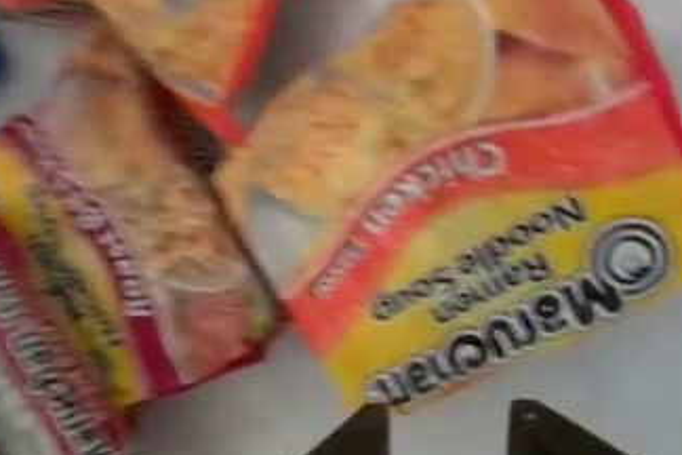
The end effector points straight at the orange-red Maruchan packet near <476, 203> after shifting 1.7cm to the right and 1.7cm up.
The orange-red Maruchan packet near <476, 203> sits 19.1cm from the camera.
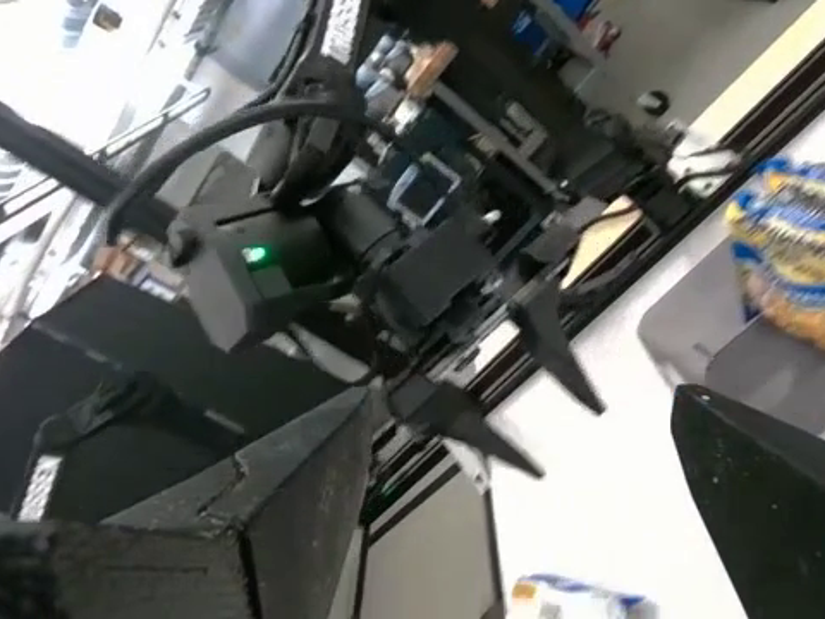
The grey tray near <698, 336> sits 47.9cm from the camera.
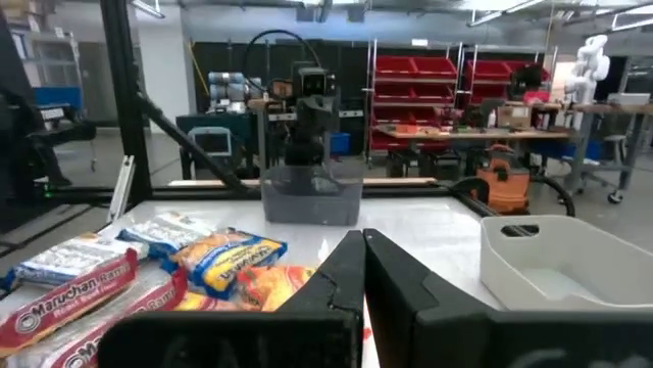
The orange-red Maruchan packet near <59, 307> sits 27.4cm from the camera.
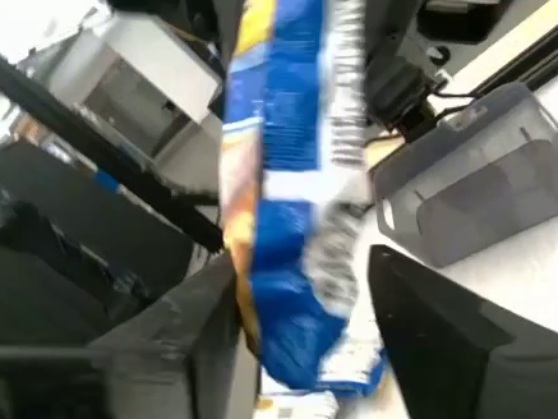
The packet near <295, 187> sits 8.8cm from the camera.
